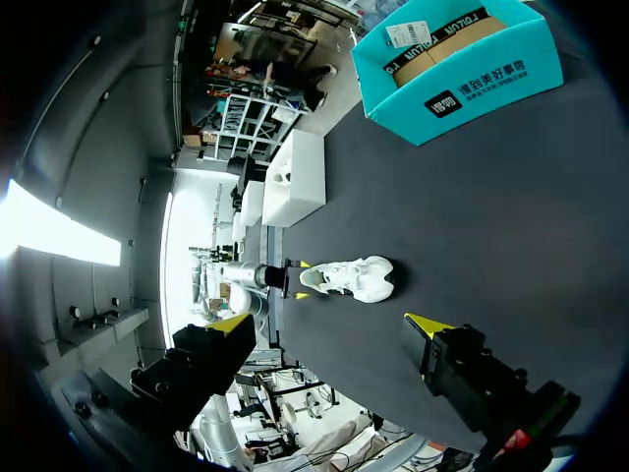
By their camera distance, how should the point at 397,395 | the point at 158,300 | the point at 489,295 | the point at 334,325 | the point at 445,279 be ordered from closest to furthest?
the point at 489,295, the point at 445,279, the point at 397,395, the point at 334,325, the point at 158,300

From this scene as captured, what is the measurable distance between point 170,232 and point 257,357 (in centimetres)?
371.1

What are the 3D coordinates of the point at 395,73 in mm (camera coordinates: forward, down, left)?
(425, -488, -191)

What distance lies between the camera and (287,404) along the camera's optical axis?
207.6cm

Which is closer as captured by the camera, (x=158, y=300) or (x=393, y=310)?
(x=393, y=310)

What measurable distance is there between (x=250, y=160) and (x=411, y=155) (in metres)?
3.684

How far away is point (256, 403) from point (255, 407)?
26.8 cm

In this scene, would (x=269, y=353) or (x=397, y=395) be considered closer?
(x=397, y=395)

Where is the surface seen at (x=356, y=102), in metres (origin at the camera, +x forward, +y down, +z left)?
(1.919, -1.558, -0.301)

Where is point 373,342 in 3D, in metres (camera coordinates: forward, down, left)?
(0.478, 0.259, -0.115)

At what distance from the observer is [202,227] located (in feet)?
13.457

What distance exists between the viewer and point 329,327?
0.661 metres

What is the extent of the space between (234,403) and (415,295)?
5.702 meters

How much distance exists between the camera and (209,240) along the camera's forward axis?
13.560 feet

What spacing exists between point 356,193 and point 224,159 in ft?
16.402

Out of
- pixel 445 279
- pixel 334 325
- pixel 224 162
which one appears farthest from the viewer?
pixel 224 162

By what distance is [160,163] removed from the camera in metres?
3.440

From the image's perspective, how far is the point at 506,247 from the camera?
0.238 m

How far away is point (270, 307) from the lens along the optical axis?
136.6 centimetres

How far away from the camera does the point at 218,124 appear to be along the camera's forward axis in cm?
304.4

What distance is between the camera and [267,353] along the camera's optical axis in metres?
2.017

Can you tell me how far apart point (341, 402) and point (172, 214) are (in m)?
4.971

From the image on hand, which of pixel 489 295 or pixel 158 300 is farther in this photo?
pixel 158 300
